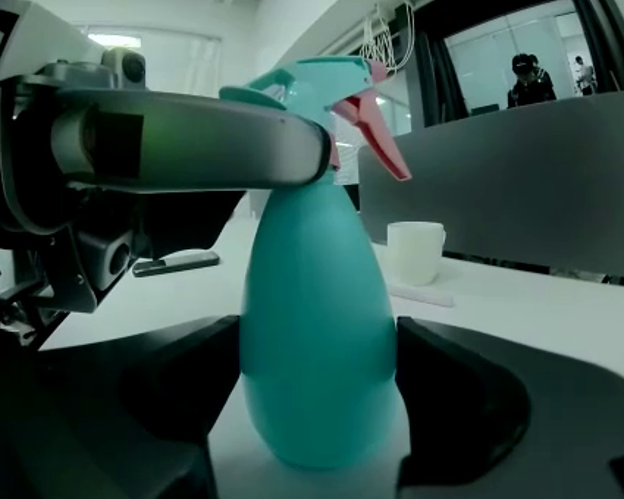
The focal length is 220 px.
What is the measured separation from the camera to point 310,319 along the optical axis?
7.3 cm

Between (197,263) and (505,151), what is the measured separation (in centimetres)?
56.9

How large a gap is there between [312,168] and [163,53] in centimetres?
219.0

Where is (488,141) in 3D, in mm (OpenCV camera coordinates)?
(278, -158, 263)

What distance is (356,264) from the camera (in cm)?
7.8

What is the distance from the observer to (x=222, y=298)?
28.5 cm

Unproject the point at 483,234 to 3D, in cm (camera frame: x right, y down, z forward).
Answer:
(28.2, -1.6, 31.0)

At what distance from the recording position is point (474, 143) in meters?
0.281

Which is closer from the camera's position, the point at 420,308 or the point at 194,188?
the point at 194,188

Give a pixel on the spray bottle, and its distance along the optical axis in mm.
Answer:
(317, 332), 72 mm

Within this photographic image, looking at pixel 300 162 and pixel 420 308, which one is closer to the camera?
pixel 300 162

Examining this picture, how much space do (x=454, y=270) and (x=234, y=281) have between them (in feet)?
1.158

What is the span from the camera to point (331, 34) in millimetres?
819

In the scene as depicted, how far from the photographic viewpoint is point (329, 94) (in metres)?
0.082

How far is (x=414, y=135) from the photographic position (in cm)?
37.5

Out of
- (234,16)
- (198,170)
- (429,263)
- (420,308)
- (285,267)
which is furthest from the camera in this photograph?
(234,16)

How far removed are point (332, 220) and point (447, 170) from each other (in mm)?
371

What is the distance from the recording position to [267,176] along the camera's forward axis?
65mm
